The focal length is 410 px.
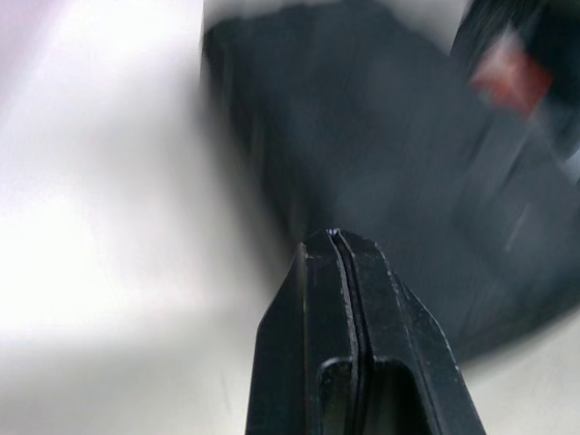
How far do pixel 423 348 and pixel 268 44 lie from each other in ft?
0.537

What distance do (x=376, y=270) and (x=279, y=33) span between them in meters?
0.156

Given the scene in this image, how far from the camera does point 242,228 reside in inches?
7.06

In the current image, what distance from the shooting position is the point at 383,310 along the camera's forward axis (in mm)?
65

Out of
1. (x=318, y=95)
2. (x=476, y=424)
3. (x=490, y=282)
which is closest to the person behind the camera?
(x=476, y=424)

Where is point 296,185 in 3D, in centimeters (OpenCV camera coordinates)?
(0.2, -1.1, 14.5)

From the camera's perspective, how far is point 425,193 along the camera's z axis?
0.478 feet

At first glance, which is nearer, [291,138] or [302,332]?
[302,332]

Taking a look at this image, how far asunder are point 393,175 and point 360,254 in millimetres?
78

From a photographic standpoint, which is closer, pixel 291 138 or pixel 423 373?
pixel 423 373

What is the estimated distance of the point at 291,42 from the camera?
189mm

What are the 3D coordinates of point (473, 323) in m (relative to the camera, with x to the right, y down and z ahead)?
(0.058, 0.034, 0.127)

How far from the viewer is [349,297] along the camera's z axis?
0.067 meters

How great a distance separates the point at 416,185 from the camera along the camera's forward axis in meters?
0.147

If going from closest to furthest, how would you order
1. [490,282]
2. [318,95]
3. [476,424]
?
[476,424] < [490,282] < [318,95]

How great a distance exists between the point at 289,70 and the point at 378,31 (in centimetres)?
6.1

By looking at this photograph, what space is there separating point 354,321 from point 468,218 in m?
0.099

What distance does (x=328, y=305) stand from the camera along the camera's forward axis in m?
0.066

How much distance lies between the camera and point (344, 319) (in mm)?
64

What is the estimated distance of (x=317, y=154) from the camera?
149 millimetres

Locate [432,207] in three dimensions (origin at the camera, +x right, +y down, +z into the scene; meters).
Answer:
(0.050, -0.004, 0.143)

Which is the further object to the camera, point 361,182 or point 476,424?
point 361,182
